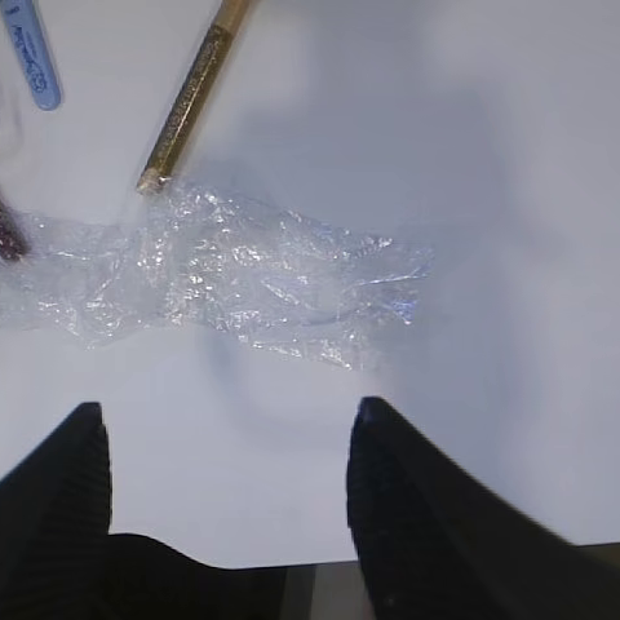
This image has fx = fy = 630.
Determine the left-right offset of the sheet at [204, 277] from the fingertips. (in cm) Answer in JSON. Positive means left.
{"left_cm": 0.8}
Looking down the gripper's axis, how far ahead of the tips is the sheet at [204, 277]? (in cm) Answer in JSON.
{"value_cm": 22.8}
